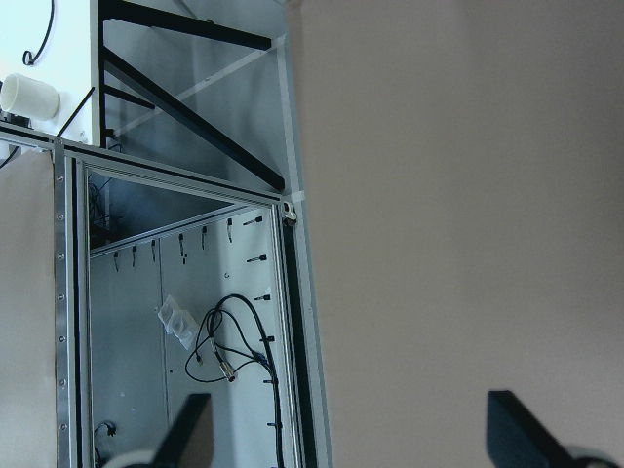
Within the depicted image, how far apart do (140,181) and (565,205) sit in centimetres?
82.1

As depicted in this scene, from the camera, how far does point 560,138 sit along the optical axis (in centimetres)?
39.9

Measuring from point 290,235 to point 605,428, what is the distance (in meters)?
1.03

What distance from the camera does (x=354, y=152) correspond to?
0.50m

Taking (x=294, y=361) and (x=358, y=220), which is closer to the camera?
(x=358, y=220)

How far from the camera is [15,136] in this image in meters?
0.81

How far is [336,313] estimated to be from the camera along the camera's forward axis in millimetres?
499

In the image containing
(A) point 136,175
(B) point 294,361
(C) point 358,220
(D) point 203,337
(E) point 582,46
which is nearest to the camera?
(E) point 582,46

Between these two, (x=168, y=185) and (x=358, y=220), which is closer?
(x=358, y=220)

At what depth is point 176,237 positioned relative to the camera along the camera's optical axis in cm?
151.6

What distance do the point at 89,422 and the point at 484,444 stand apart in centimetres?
67.1

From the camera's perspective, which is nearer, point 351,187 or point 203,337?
point 351,187

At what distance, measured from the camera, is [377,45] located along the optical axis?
489 millimetres

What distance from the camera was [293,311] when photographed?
128.3cm

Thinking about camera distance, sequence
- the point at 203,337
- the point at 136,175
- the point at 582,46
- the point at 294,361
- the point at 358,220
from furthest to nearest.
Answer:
1. the point at 203,337
2. the point at 294,361
3. the point at 136,175
4. the point at 358,220
5. the point at 582,46

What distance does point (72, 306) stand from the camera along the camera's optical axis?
807mm

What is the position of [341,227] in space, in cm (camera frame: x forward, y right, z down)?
(50.3, 3.2, -1.0)

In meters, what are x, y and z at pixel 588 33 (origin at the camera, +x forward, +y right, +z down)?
(0.391, 0.239, -0.176)

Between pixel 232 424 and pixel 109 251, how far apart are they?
83.4cm

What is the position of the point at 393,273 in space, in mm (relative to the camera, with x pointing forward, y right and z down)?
(470, 84, 38)

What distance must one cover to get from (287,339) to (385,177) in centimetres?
84.7

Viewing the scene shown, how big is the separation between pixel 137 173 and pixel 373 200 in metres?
0.64

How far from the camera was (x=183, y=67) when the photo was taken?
65.71 inches
